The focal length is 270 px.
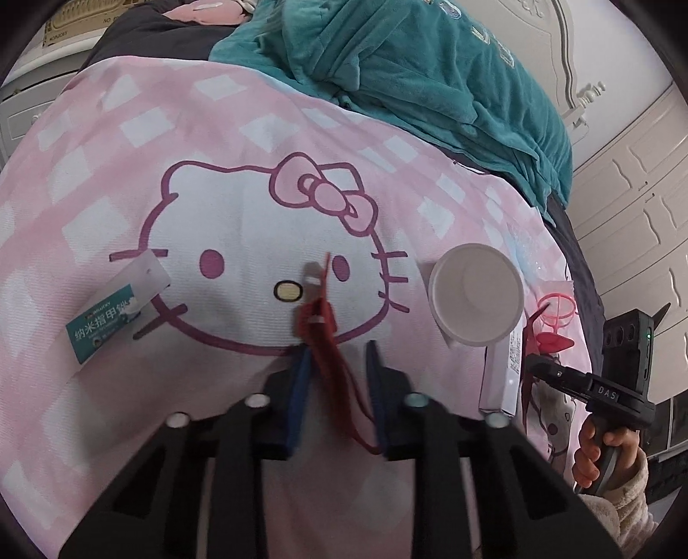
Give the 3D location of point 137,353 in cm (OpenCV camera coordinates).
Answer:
(-8.5, 2.7, 8.4)

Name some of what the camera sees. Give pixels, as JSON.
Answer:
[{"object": "pink bedspread", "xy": [108, 172]}]

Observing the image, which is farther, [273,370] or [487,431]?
[273,370]

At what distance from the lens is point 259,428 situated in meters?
0.069

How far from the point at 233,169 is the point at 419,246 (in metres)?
0.142

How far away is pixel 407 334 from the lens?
6.19 inches

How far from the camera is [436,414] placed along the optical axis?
0.071 metres

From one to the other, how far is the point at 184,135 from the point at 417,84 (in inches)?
9.94

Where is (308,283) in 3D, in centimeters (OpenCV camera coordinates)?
(-1.7, -0.2, 13.7)

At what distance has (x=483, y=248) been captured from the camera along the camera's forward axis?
15.0cm

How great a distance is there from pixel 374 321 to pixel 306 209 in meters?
0.078

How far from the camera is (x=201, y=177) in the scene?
130mm

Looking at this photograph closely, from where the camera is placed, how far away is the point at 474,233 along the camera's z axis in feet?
0.787

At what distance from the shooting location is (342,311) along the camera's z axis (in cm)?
14.0

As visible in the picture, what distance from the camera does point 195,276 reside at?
10.9 cm

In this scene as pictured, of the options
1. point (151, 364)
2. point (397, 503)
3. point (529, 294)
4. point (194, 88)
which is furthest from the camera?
point (529, 294)

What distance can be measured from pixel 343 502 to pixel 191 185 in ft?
0.610

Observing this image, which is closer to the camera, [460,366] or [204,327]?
[204,327]
